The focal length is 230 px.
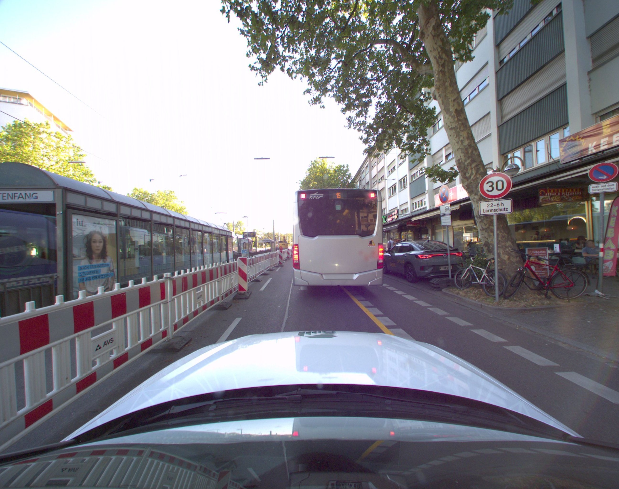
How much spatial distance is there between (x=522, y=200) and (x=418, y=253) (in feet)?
22.8

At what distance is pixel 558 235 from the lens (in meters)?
15.6

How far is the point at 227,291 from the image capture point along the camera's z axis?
21.1 ft

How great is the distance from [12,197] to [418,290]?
9.99 meters

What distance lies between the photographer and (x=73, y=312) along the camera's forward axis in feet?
15.2

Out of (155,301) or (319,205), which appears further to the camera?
(319,205)

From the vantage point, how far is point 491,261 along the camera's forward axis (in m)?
5.75

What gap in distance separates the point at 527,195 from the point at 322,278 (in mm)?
10997

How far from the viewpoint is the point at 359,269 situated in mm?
6304

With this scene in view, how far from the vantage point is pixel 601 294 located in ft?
17.4

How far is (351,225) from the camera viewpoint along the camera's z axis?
633 centimetres

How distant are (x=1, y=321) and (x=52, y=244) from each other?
153 inches

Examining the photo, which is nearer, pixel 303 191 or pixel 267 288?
pixel 303 191

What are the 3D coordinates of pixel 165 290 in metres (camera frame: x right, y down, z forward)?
(-2.24, 0.71, 3.50)

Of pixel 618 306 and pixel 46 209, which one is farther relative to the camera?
pixel 46 209

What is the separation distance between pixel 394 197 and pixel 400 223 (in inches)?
297

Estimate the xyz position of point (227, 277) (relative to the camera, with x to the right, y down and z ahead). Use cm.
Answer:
(-241, 96, 648)

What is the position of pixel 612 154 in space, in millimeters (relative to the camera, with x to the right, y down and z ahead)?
(8034, -2339, 6221)

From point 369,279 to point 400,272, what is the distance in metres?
4.47

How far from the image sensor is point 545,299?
17.3 ft

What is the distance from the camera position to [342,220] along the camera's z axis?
20.7 feet

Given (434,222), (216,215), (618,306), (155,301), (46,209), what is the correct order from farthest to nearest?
(216,215)
(434,222)
(46,209)
(618,306)
(155,301)

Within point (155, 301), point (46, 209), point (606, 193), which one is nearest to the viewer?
point (155, 301)
